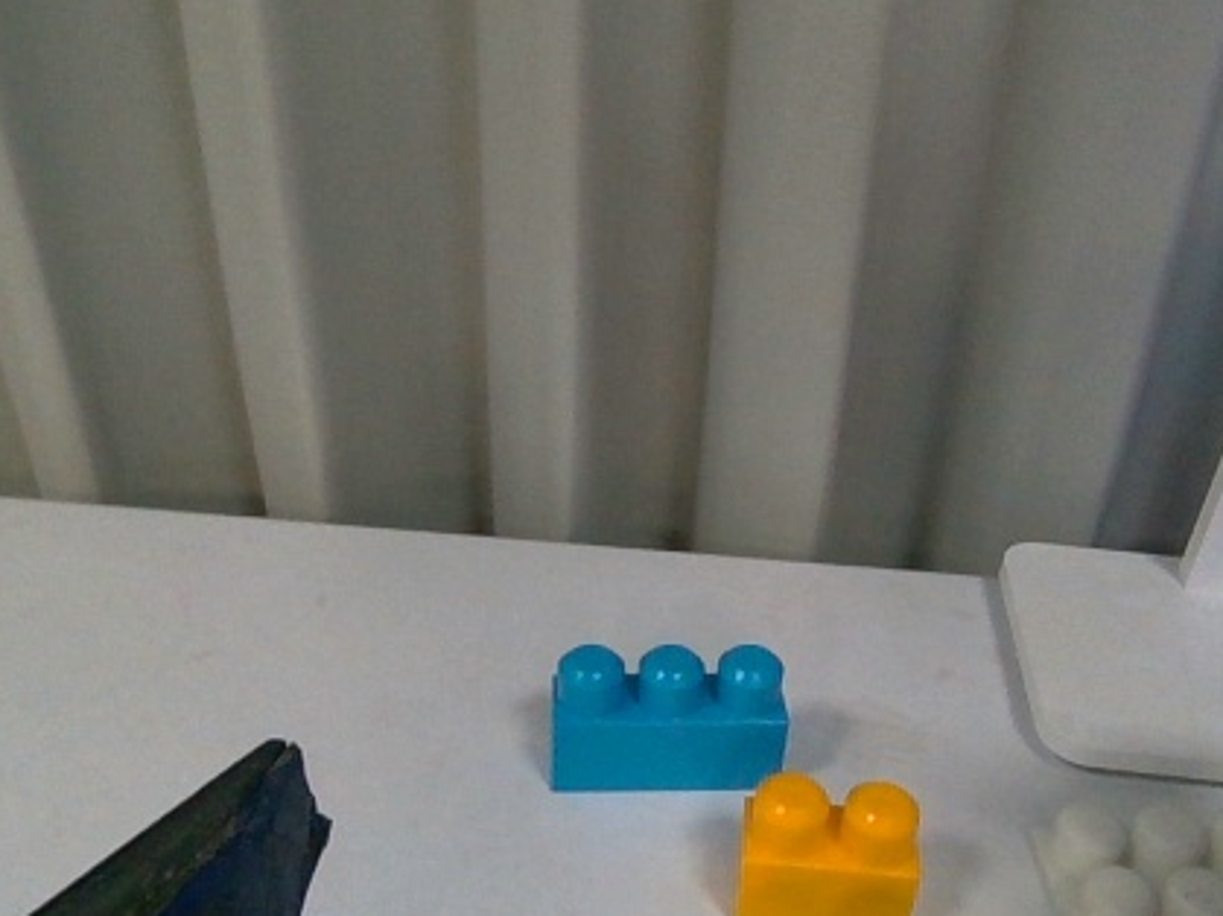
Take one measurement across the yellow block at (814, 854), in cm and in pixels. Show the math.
Actual span ≈ 6.5 cm
Opposite edges: (741, 848), (921, 864)
Span in pixels = sqrt((921 - 741)^2 + (864 - 848)^2) = 181 px
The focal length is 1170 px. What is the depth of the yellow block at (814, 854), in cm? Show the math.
Depth = focal length * actual span / span in pixels = 1170 * 6.5 / 181 = 42.0 cm
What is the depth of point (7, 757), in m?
0.499
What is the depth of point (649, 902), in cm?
45.0
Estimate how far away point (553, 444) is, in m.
0.676
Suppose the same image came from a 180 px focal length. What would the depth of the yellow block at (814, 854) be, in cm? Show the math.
Depth = focal length * actual span / span in pixels = 180 * 6.5 / 181 = 6.5 cm
